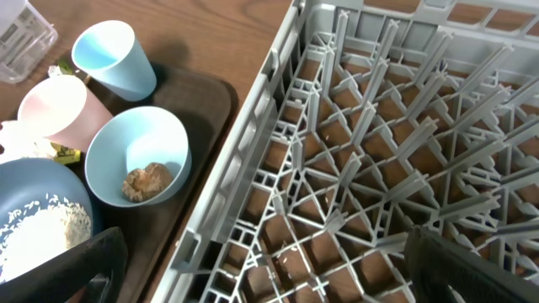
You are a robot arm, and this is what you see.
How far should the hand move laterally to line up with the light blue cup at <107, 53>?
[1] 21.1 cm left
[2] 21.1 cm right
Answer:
1
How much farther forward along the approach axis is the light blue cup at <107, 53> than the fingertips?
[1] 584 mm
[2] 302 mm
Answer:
2
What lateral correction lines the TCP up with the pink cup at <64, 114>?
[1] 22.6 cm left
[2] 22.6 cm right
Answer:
1
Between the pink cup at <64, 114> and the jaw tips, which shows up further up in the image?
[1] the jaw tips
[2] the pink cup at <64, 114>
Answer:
2
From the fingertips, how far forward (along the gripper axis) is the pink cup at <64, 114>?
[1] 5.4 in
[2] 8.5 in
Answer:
2
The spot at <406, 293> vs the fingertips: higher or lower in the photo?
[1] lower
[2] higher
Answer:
1
